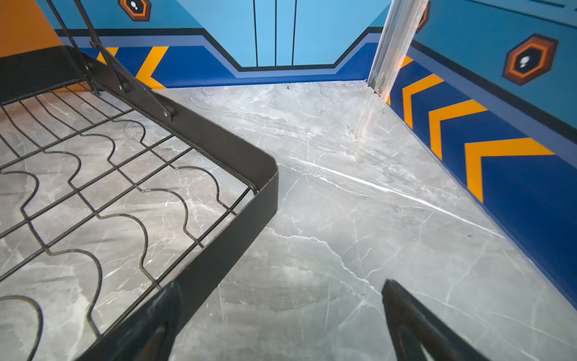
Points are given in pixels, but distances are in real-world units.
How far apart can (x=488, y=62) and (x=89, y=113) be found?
22.13 inches

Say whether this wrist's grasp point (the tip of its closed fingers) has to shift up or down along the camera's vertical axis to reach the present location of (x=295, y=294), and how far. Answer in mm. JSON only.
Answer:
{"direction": "down", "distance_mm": 37}

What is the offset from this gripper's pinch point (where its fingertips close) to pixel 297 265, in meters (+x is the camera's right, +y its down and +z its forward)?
(0.013, 0.021, 0.081)

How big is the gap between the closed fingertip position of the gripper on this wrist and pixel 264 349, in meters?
0.075

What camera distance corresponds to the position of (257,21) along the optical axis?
0.360 meters

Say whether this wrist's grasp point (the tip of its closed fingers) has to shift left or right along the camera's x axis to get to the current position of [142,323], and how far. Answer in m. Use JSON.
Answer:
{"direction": "left", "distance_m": 0.049}

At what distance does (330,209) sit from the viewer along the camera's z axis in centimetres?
21.4

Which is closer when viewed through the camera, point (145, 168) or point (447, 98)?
point (145, 168)

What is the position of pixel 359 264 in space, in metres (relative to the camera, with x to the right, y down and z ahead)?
(0.068, 0.072, 0.178)

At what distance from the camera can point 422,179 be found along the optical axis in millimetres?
247

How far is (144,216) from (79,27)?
35.1 cm

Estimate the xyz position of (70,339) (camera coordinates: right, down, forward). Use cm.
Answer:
(-14.5, 10.4, 13.8)

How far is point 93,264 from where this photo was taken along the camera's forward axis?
0.168 m

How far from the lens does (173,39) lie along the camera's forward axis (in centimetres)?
35.7

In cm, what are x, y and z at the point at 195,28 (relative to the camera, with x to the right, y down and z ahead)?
(-15.2, -24.1, 35.2)

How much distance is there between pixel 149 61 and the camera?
1.225 ft

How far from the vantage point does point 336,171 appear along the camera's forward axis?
9.84 inches

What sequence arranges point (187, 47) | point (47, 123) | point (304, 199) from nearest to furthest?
point (304, 199)
point (47, 123)
point (187, 47)

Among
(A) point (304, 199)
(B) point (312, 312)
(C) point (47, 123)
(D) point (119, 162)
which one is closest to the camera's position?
(B) point (312, 312)

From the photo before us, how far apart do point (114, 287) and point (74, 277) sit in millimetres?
36

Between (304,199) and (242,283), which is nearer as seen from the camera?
(242,283)

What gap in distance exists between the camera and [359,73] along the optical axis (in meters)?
0.456

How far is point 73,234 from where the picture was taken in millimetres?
183

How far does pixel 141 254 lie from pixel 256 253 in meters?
0.098

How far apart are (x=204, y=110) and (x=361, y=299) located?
31.5 cm

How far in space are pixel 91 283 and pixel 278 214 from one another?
0.159 meters

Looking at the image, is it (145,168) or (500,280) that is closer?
(500,280)
